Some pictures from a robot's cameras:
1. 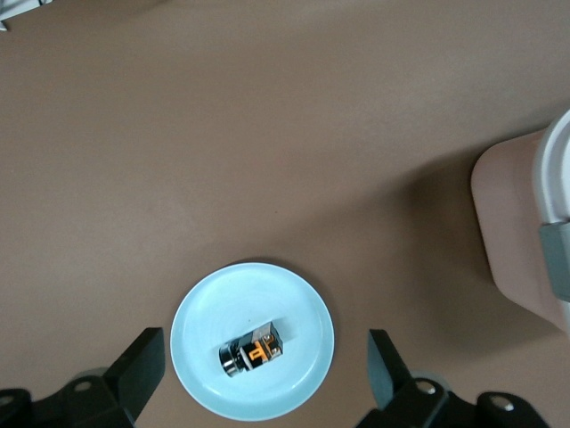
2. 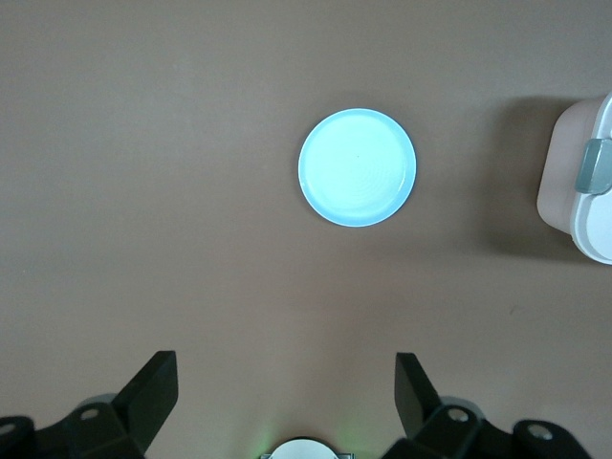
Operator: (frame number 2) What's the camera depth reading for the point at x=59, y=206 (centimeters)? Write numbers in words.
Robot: Sixty-four centimetres.
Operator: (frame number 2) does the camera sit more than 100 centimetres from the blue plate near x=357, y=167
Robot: No.
